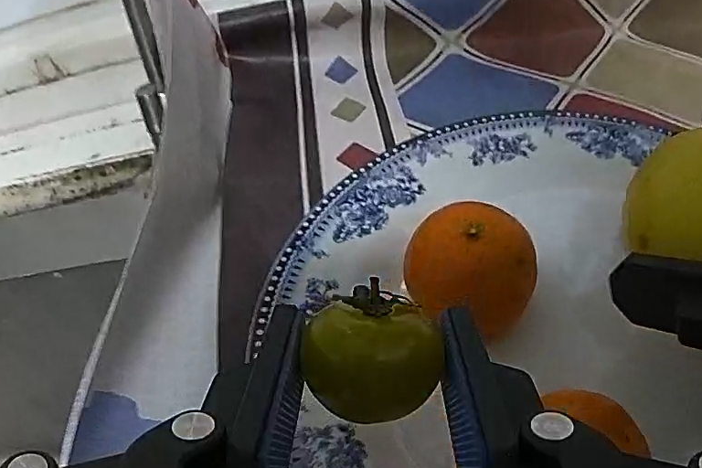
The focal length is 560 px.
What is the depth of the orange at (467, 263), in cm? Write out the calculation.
Actual span: about 4.0 cm
Endpoints: (409, 239), (533, 291)
Span in the image = sqrt((533 - 409)^2 + (291 - 239)^2) = 134 px
Depth = focal length * actual span / span in the image = 560 * 4.0 / 134 = 16.7 cm
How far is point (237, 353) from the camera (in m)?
0.181
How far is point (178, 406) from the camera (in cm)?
17.0
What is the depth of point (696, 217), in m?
0.114
